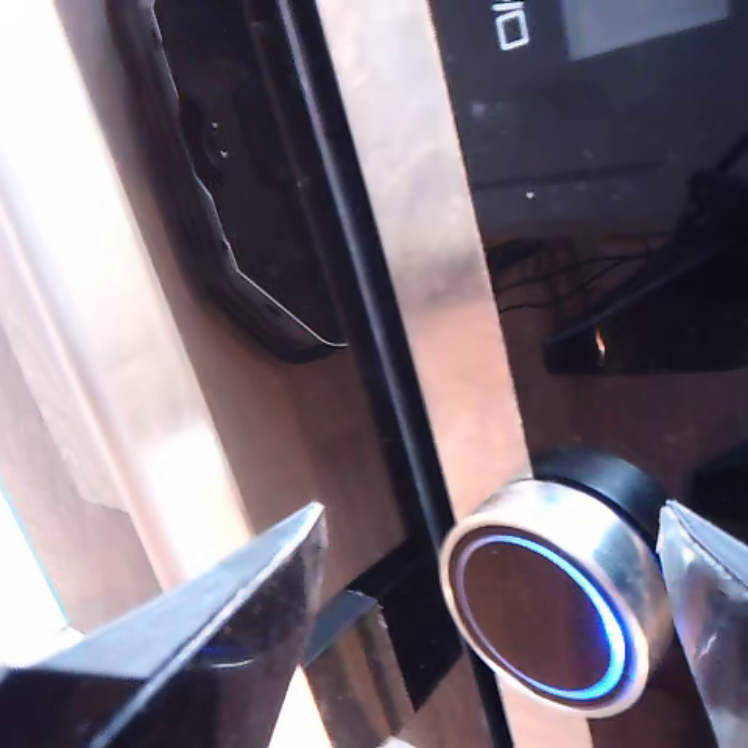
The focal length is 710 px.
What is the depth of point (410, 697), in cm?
22.0
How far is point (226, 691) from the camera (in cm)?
9.2
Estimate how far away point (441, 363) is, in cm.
15.4
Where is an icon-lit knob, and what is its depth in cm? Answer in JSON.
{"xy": [550, 569], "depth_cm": 14.1}
